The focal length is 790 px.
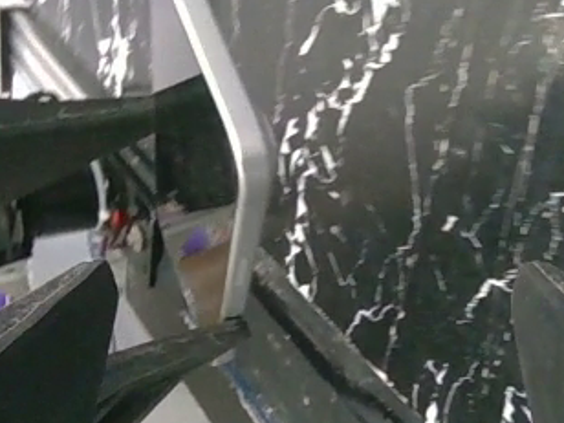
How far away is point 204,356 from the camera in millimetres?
243

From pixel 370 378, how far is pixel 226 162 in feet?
0.71

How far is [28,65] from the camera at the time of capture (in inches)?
32.01

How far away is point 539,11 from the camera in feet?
0.82

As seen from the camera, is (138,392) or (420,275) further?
(420,275)

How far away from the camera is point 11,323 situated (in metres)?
0.11

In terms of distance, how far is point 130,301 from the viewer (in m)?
0.64

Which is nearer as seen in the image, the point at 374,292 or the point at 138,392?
the point at 138,392

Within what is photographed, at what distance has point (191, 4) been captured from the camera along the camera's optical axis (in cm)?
18.4

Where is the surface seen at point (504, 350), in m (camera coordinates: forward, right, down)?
(0.290, 0.082, 0.051)

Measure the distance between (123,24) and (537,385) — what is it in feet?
1.62

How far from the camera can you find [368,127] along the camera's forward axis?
340 mm

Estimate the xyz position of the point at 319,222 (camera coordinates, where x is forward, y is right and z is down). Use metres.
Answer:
(0.385, 0.019, 0.005)

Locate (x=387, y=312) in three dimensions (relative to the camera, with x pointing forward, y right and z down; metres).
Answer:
(0.349, 0.047, 0.044)

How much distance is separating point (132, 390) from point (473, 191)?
139 millimetres

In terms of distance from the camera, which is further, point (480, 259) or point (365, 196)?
point (365, 196)

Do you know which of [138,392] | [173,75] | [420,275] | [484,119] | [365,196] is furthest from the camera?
[365,196]

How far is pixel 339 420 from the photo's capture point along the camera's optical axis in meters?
0.40

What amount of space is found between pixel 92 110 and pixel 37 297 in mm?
140

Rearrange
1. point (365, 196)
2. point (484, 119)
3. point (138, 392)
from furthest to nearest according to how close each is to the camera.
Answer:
1. point (365, 196)
2. point (484, 119)
3. point (138, 392)

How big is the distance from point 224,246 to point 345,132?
15.7 cm

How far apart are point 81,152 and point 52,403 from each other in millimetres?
163

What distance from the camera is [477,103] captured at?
282mm
